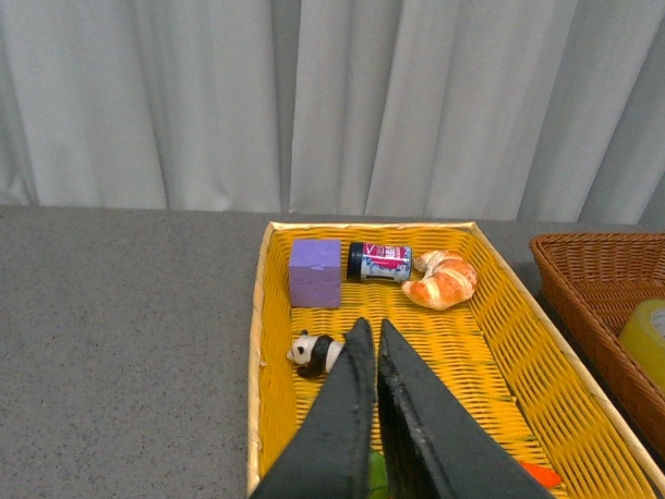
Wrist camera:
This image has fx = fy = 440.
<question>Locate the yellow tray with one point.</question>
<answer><261, 344></answer>
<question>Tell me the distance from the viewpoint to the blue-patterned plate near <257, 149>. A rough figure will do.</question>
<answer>blue-patterned plate not found</answer>
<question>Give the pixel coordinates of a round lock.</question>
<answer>no round lock visible</answer>
